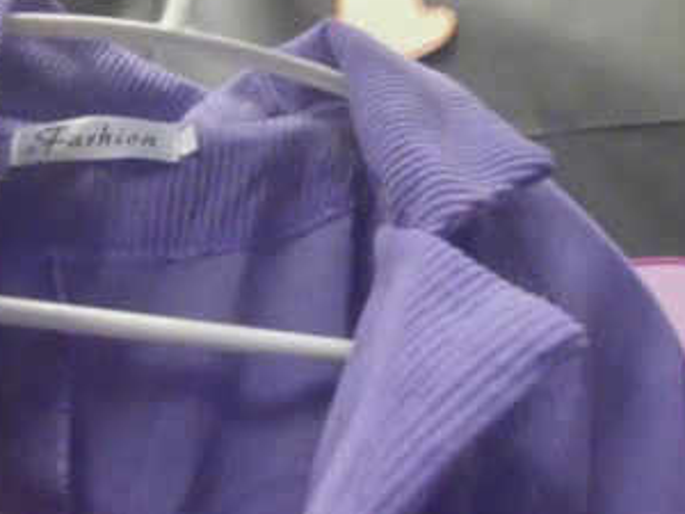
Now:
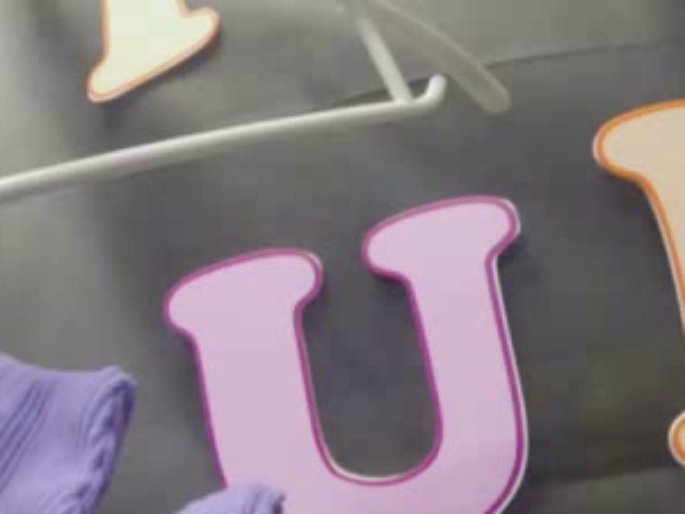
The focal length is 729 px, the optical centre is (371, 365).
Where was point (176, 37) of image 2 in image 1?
[411, 33]
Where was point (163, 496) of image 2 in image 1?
hidden
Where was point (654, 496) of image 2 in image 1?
out of view
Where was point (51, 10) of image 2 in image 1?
out of view
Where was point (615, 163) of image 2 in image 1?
out of view
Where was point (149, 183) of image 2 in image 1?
hidden
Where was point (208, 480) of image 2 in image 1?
hidden
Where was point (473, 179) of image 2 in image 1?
out of view
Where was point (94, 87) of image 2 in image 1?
hidden
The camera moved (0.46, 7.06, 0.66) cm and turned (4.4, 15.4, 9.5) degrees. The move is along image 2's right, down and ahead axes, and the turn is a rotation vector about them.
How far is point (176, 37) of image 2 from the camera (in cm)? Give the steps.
Same point in image 1: (411, 33)
Lens distortion: too large to triangulate
Depth by eye ≈ 64.1 cm
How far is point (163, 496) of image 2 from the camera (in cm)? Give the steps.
Same point in image 1: hidden, so can't triangulate
Depth by eye ≈ 55.5 cm
